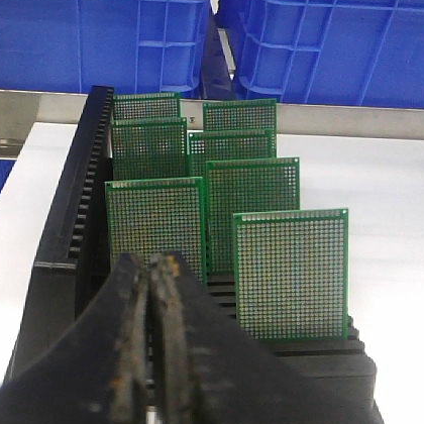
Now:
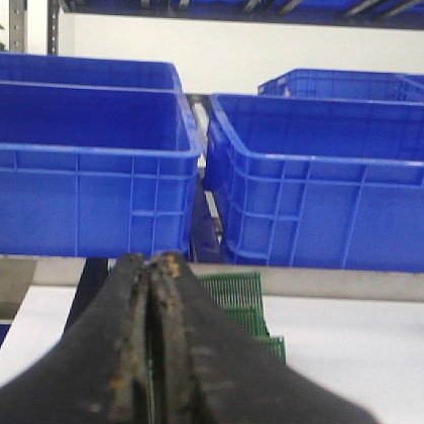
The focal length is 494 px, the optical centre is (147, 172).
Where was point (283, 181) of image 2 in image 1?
[307, 5]
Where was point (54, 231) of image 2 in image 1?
[55, 64]
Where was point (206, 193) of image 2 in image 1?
[219, 30]
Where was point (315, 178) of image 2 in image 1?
[343, 2]
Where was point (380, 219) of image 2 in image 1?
[408, 50]
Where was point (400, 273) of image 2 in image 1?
[420, 109]
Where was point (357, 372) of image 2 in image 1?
[366, 200]
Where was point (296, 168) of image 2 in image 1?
out of view
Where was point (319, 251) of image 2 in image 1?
[337, 87]
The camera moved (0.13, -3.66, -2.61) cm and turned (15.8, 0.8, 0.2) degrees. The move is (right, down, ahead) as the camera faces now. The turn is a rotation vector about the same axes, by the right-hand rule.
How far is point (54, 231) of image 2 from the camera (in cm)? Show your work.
Same point in image 1: (55, 64)
Lens distortion: small
Without the rotation = (55, 64) rotated by (-15.8, -0.8, -0.2) degrees = (50, 202)
Disparity in y = 202 − 231 = -29 px
Pixels from centre = 202 − 172 = 30 px
Depth = (focal length × move down − pixels from centre × move ahead) / disparity = (494 × (-3.66) − 30 × (-2.61)) / (-29) = (-1808.04 − (-78.3)) / (-29) = -1729.74 / (-29) = 59.6 cm
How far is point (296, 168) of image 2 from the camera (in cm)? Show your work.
Same point in image 1: out of view, so can't triangulate
Depth ≈ 56.5 cm
